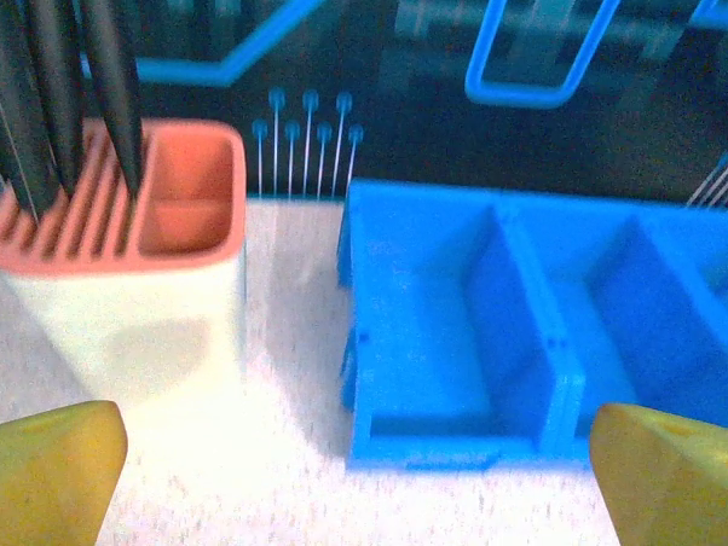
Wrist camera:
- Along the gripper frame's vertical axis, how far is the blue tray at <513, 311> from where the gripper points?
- Down: 0.154 metres.
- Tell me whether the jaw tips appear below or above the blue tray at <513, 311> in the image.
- Below.
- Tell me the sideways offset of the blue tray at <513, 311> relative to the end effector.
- Right: 0.136 metres.
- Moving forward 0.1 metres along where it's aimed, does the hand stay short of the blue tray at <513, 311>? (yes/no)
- Yes.
